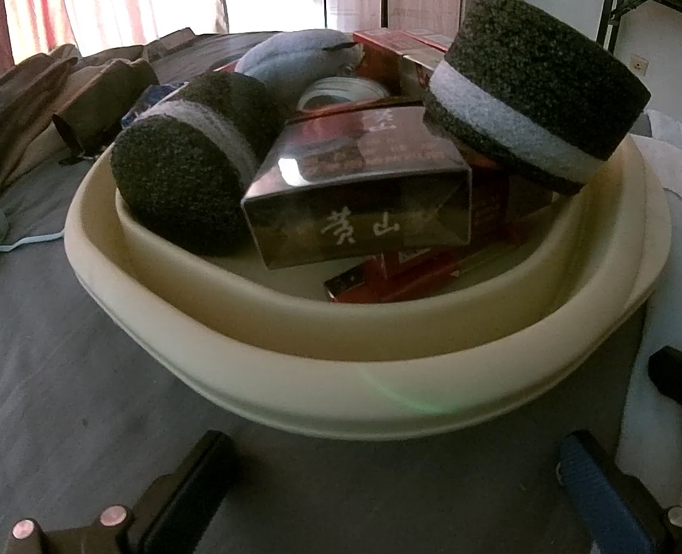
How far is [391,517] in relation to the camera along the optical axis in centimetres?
10.0

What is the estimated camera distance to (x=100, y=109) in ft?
0.72

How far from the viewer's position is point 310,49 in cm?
14.2

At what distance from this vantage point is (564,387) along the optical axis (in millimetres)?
118

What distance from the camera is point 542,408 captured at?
0.12 m

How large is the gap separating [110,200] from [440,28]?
1538 millimetres

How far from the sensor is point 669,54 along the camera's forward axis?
937 millimetres

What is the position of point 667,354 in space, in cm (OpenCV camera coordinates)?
(11.4, 2.4, 9.8)

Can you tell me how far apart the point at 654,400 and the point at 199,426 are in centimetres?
16.9

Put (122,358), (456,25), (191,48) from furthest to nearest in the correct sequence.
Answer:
(456,25) > (191,48) > (122,358)

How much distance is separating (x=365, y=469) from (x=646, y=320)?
0.13 metres

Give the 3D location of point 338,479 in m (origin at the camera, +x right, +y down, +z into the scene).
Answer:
(-0.002, 0.064, 0.111)

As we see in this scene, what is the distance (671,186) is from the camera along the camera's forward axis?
15.9 centimetres

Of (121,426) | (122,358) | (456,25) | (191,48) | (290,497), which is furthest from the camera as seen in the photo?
(456,25)

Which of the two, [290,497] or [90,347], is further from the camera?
[90,347]

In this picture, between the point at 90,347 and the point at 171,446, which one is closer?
the point at 171,446

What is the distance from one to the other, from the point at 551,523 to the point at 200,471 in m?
0.11

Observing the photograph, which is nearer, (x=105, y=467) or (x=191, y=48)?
(x=105, y=467)

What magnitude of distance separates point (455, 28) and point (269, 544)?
161.5 cm

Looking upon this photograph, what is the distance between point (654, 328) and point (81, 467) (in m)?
0.24

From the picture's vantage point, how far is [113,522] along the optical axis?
0.07 meters

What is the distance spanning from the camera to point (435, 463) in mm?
110

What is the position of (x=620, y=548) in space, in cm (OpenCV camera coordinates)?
(5.9, 5.8, 5.1)
